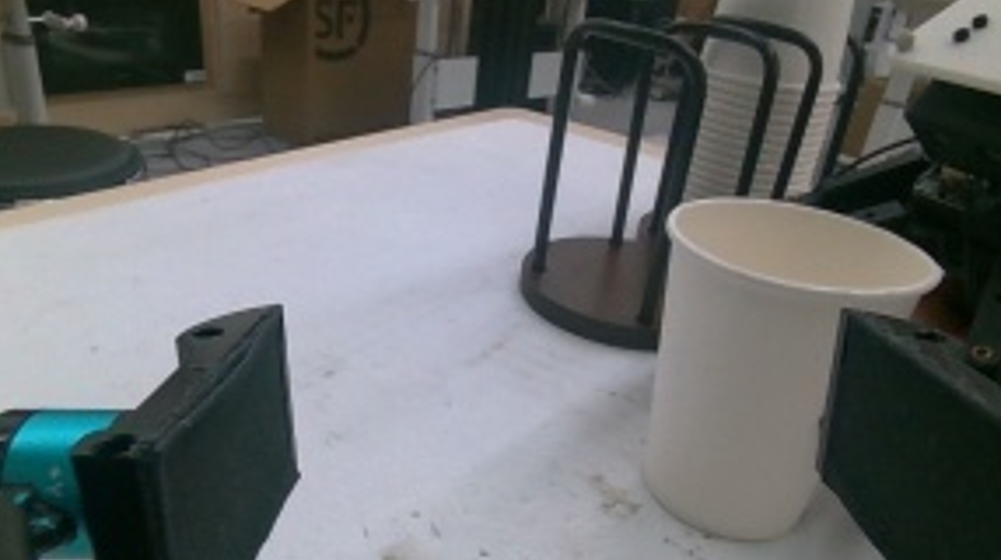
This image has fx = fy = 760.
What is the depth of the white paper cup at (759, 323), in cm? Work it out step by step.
True size ≈ 10.9 cm
Endpoints: (658, 497), (824, 214)
Size in the image = √((824 − 658)² + (497 − 214)²) = 328 px
Distance = focal length × true size ÷ size in the image = 760 × 10.9 ÷ 328 = 25.3 cm
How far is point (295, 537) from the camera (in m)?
0.22
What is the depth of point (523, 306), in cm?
37.0
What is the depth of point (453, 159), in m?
0.57
